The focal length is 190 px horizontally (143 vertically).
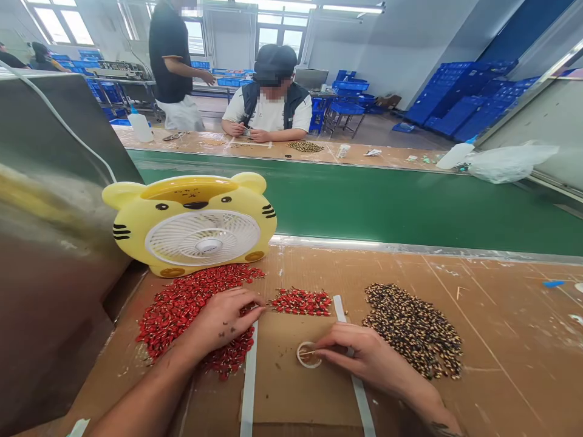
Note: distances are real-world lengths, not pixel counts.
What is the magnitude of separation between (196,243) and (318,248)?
0.317 m

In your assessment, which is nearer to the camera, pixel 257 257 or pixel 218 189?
pixel 218 189

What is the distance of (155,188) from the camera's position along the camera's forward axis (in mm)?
209

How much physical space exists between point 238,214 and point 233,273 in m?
0.207

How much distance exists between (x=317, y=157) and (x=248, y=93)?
0.656m

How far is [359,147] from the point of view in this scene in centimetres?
117.3

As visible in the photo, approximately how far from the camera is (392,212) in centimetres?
140.7

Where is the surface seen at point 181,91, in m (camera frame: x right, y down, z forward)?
(-0.730, -1.110, 1.149)

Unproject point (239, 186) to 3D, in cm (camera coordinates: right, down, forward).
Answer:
(-7.3, -5.8, 25.1)

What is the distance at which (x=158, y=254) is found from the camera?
0.287m

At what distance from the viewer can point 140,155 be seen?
2.646ft

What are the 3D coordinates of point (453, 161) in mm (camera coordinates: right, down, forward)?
(850, -399, 1151)

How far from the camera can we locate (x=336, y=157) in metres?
1.055

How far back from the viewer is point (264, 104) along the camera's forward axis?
1.123m

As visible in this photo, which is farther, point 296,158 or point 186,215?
point 296,158

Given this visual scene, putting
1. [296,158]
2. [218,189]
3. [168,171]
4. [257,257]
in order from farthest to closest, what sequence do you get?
[296,158] → [168,171] → [257,257] → [218,189]

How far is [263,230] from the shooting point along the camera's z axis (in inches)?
13.54

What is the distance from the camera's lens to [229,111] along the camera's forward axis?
45.51 inches

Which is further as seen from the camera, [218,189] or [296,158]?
[296,158]

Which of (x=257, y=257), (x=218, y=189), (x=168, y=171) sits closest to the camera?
(x=218, y=189)

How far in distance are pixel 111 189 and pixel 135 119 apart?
95.8cm

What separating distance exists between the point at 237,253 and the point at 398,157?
1233 mm

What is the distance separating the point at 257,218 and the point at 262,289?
0.216m
